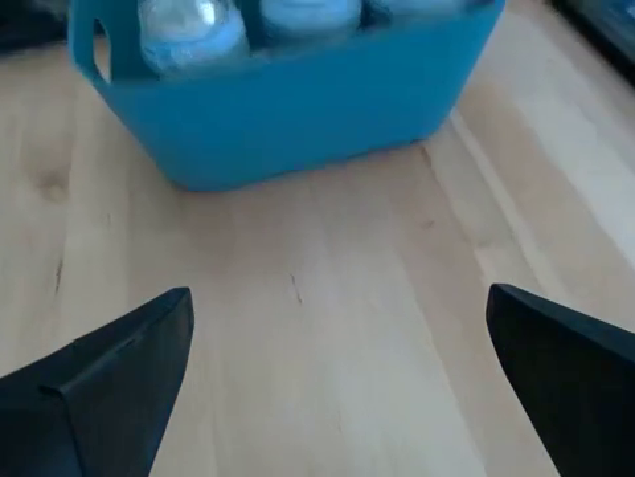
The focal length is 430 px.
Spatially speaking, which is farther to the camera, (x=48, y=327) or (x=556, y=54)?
(x=556, y=54)

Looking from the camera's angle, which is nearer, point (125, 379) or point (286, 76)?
point (125, 379)

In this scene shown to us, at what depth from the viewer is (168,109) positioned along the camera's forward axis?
24.2 centimetres

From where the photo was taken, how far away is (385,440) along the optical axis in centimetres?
24.1

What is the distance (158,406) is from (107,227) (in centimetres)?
27.9

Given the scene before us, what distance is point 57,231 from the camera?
32.9 cm

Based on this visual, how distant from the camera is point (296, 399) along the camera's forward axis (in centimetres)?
25.5

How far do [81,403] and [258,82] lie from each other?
0.702ft

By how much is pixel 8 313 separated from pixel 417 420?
285 millimetres

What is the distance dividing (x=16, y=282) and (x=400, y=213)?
0.288 m

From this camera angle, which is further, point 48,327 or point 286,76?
point 48,327

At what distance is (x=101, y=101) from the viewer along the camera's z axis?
40.7 cm

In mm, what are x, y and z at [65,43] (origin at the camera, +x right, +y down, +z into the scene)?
(-279, -216, 460)

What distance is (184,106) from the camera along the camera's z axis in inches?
9.53

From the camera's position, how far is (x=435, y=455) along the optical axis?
0.237 meters

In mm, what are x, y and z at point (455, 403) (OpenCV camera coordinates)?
(80, 96, 250)

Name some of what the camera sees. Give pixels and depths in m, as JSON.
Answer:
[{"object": "blue bin", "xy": [293, 98], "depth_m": 0.261}]

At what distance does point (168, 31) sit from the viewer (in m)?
0.241
